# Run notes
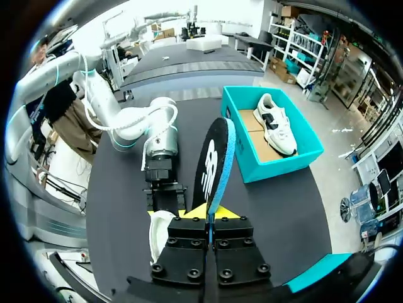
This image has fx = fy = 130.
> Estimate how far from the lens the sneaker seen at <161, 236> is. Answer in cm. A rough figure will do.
30
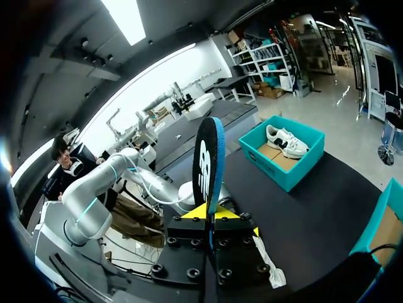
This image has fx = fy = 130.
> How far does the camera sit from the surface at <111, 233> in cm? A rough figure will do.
200
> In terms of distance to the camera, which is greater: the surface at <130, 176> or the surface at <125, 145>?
surface at <125, 145>
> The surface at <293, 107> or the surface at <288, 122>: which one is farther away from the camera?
surface at <293, 107>
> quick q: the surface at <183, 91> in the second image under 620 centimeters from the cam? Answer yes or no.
yes
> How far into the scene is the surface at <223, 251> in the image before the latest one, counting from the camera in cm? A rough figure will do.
6
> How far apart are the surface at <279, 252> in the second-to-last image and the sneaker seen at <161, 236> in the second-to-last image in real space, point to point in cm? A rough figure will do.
38
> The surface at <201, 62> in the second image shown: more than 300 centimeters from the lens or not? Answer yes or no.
yes
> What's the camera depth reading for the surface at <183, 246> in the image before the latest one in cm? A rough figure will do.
7
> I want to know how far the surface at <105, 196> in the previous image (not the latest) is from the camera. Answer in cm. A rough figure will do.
37
